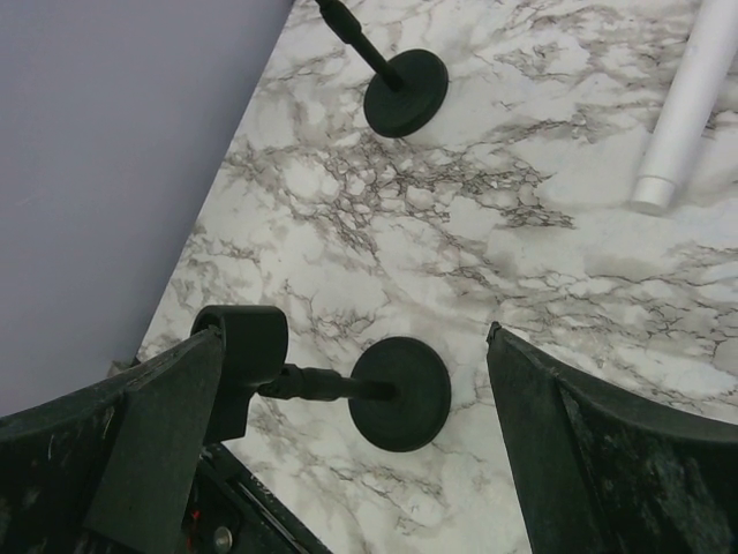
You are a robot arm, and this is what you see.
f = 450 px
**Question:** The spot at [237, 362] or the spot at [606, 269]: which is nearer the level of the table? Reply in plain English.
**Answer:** It's the spot at [606, 269].

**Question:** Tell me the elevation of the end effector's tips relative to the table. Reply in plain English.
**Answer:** The drop is 0.280 meters.

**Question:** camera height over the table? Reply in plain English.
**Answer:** It's 0.401 meters up.

